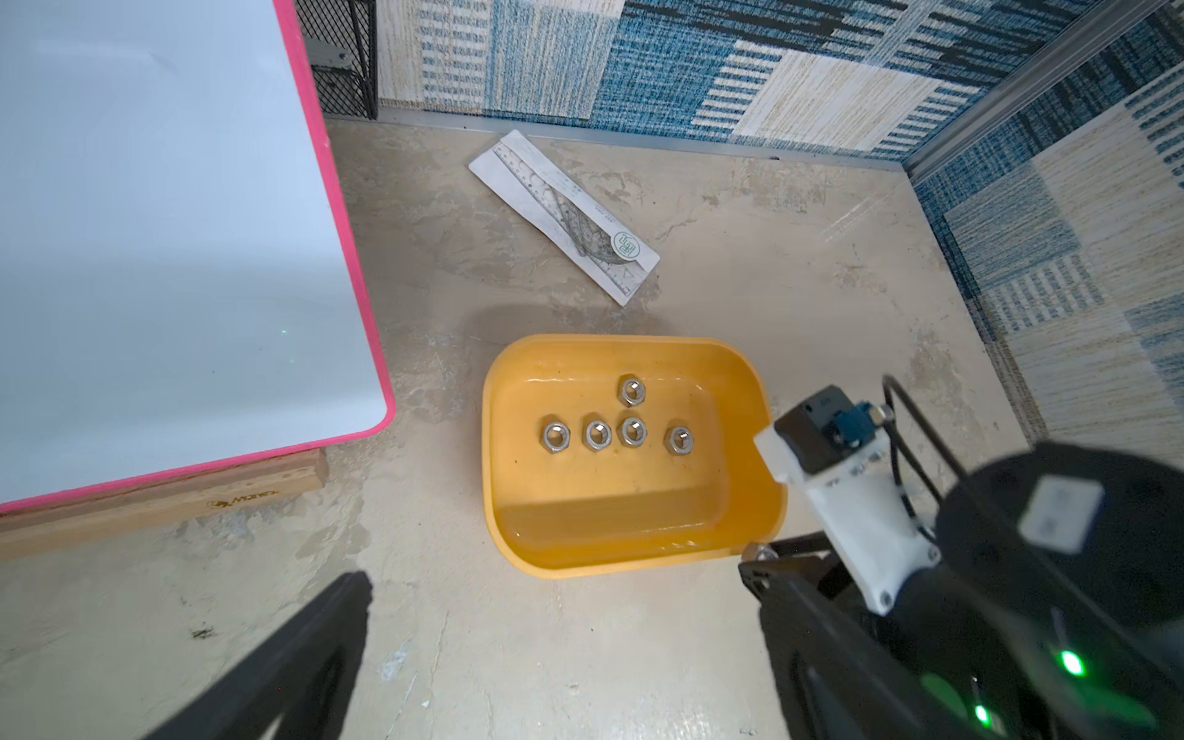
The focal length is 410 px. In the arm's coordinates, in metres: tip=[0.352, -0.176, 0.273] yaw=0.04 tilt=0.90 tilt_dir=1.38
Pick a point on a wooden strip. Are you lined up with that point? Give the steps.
Wooden strip: at (253, 489)
Going straight down, the gripper lands at: (490, 561)
Gap right in the image ≈ -0.147 m
Gap up in the image ≈ 0.041 m
Image right, in the arm's axes = (cos(yaw), sin(yaw)) = (cos(0.04), sin(0.04)) = (0.999, 0.040)
Image up, in the arm's axes = (-sin(yaw), cos(yaw)) = (-0.040, 0.999)
Move = gap right × image right + gap up × image up = -0.147 × (0.999, 0.040) + 0.041 × (-0.040, 0.999) = (-0.148, 0.035) m
Goal = tip + move = (0.352, -0.176) + (-0.148, 0.035) = (0.204, -0.141) m
Length of the move = √((-0.148)² + 0.035²) = 0.152 m
Lined up (within 0.02 m)? 0.152 ≥ 0.02, so no
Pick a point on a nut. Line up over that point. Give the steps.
Nut: at (631, 427)
Going straight down, the gripper lands at: (490, 561)
Gap right in the image ≈ 0.119 m
Gap up in the image ≈ 0.104 m
Image right, in the arm's axes = (cos(yaw), sin(yaw)) = (cos(0.04), sin(0.04)) = (0.999, 0.040)
Image up, in the arm's axes = (-sin(yaw), cos(yaw)) = (-0.040, 0.999)
Move = gap right × image right + gap up × image up = 0.119 × (0.999, 0.040) + 0.104 × (-0.040, 0.999) = (0.115, 0.109) m
Goal = tip + move = (0.352, -0.176) + (0.115, 0.109) = (0.467, -0.067) m
Length of the move = √(0.115² + 0.109²) = 0.158 m
Already lined up (within 0.02 m)? 0.158 ≥ 0.02, so no
